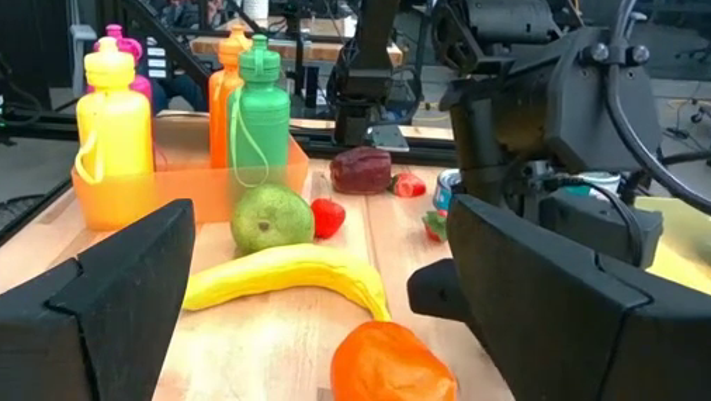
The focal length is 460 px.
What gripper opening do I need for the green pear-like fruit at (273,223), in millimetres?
Approximately 76 mm
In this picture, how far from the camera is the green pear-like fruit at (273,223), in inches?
Approximately 16.6 in
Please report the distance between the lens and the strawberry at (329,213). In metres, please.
Approximately 0.490 m
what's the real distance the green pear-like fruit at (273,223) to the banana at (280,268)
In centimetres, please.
Approximately 4.4 cm
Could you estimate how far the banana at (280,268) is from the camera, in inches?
Approximately 15.5 in
